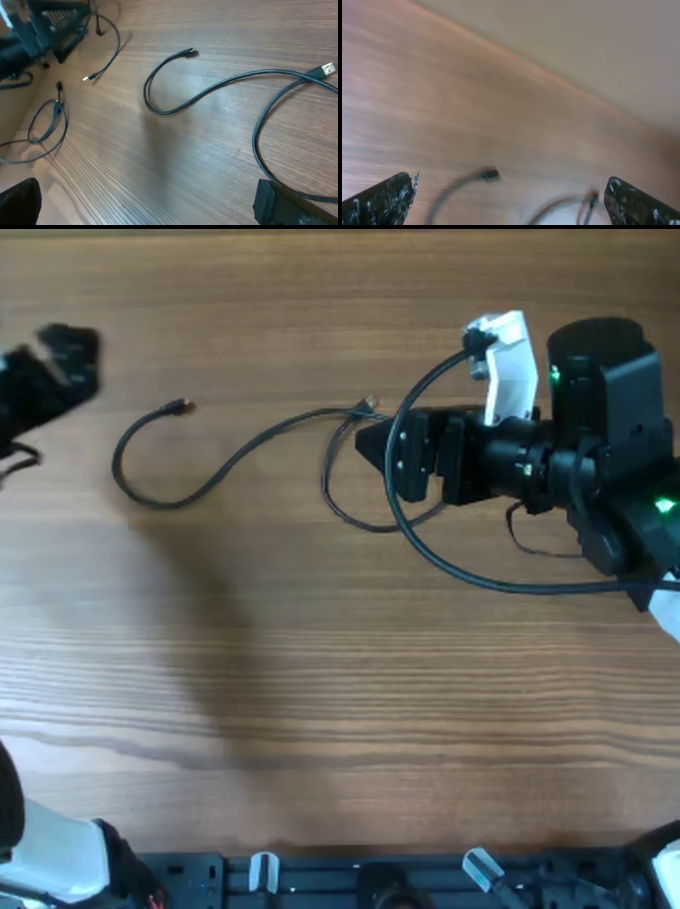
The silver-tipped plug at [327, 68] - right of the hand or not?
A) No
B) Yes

B

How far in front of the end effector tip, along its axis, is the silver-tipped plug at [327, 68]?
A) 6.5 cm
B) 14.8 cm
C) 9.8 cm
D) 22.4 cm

D

